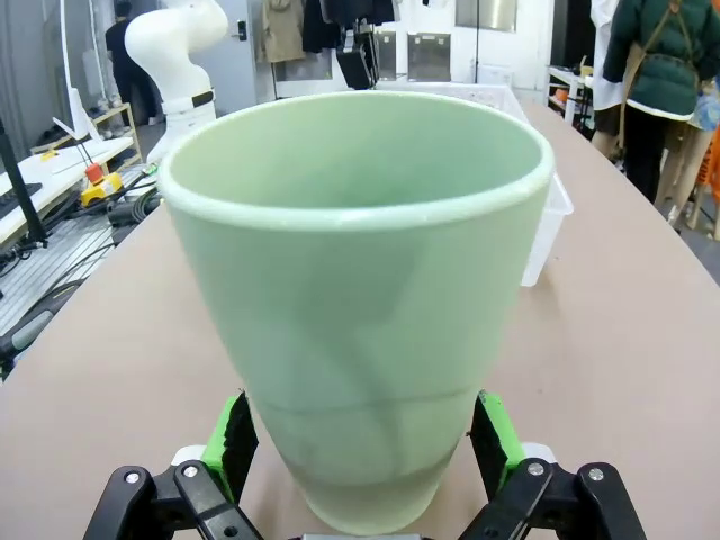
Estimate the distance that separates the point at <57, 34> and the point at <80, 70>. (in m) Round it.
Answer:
0.4 m
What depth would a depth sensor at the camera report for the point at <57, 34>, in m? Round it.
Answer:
2.0 m
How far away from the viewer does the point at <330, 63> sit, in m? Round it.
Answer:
3.5 m
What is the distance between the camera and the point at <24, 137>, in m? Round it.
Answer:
2.0 m
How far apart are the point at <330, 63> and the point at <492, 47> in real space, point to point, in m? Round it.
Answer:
1.5 m
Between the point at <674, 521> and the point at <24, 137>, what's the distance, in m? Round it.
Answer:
3.4 m
